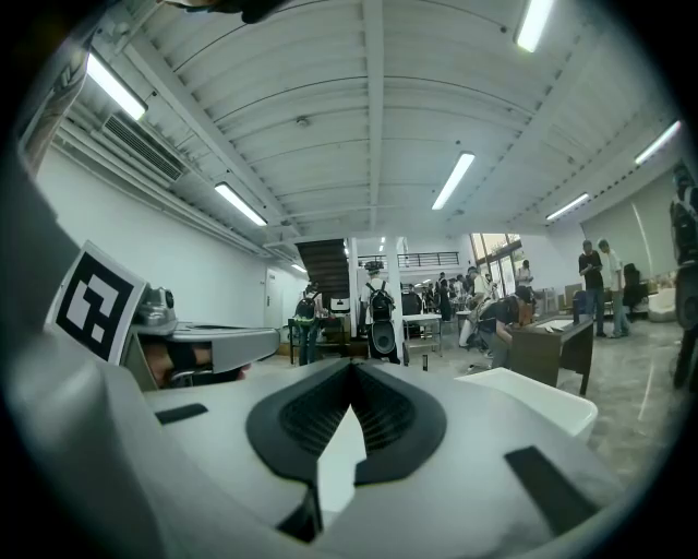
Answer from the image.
Please report the distance between the lens and the spot at column 278, row 299. Measure in feet. Leave out the unit.
Answer:
16.8
closer to camera: the spot at column 433, row 328 or the spot at column 459, row 178?
Answer:
spot at column 459, row 178
What's the distance to the spot at column 387, row 294 from the camera position (feet)? Leave out the unit.
Answer:
7.7
Please compute the straight-line distance between the spot at column 433, row 328 and the spot at column 305, row 246. Measure in feet. Leave out the unit.
Answer:
12.2
